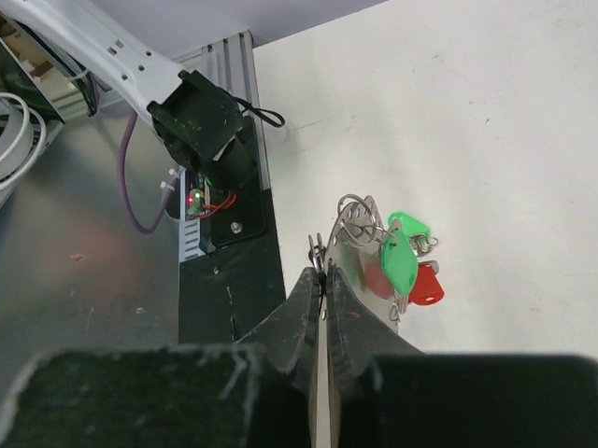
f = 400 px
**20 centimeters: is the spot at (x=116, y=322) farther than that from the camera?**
yes

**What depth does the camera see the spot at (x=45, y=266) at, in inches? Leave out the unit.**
22.6

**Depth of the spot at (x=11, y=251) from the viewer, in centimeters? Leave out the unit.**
61.2

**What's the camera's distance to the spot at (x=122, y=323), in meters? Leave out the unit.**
0.486

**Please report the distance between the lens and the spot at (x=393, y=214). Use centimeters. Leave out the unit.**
43.8

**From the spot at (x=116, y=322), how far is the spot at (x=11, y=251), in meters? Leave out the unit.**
0.247

